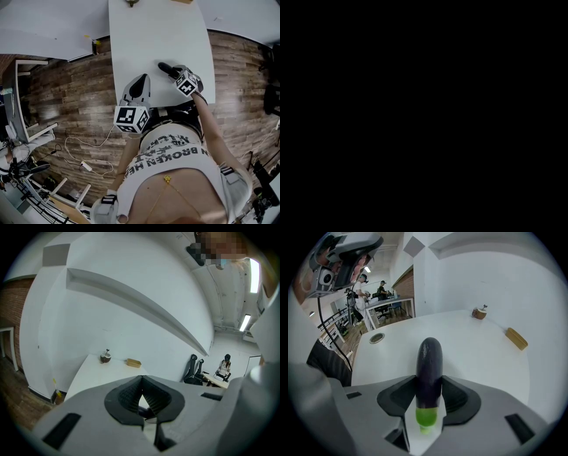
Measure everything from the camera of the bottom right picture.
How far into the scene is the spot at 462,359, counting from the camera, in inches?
6.7 in

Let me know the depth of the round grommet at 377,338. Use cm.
23.2 cm

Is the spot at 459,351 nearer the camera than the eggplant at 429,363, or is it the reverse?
the eggplant at 429,363

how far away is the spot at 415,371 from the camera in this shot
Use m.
0.144 m

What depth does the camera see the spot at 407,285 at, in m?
1.648 m

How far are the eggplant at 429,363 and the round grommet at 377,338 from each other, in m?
0.258 m

